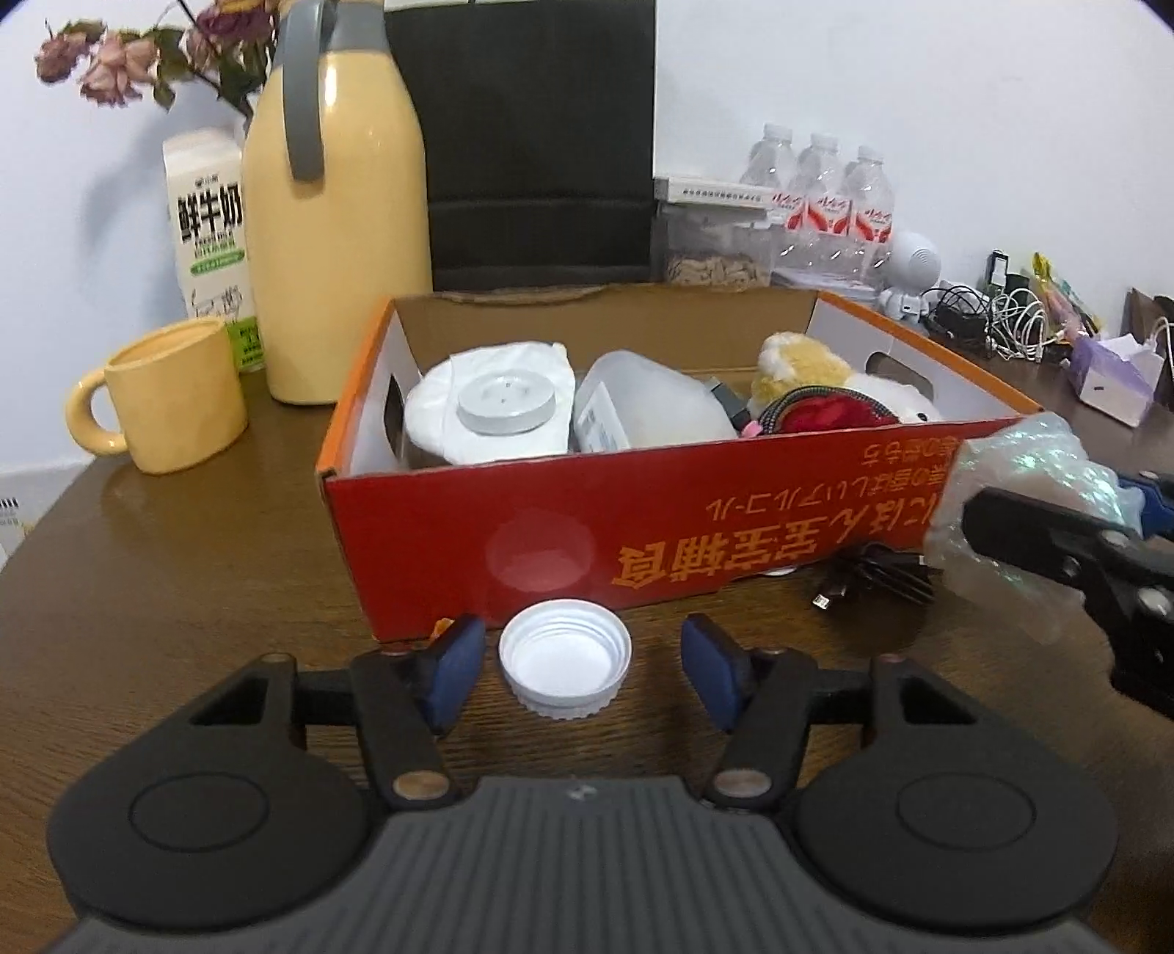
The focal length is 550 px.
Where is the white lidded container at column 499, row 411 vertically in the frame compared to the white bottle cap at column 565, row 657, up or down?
up
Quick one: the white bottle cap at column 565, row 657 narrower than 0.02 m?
No.
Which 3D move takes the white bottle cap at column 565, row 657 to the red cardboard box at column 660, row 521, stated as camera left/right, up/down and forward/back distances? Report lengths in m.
0.030 right, 0.041 up, 0.011 forward
